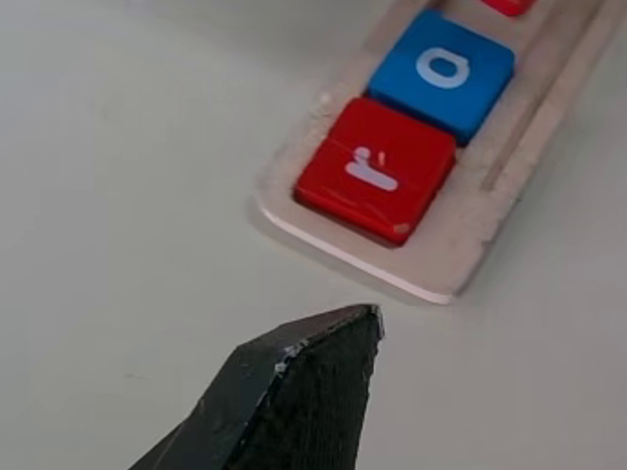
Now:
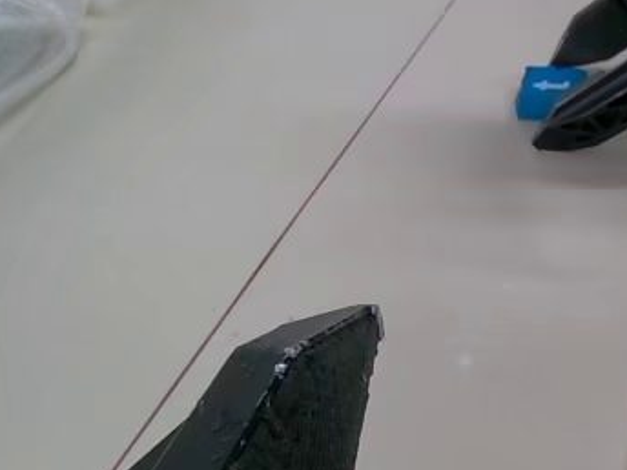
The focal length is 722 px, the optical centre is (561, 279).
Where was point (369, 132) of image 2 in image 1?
out of view
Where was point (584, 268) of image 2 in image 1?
out of view
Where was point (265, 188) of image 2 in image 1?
out of view
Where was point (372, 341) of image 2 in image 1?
on the gripper
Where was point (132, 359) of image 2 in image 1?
out of view
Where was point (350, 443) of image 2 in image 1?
on the gripper
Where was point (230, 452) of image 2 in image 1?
on the gripper
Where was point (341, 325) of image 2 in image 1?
on the gripper
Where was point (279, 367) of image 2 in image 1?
on the gripper
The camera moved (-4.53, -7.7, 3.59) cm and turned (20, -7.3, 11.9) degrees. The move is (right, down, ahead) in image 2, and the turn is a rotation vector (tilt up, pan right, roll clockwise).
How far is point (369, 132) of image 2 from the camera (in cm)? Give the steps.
Same point in image 1: out of view, so can't triangulate
Estimated depth ~ 32.5 cm
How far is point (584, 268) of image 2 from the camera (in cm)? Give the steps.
Same point in image 1: out of view, so can't triangulate
Estimated depth ~ 26.1 cm
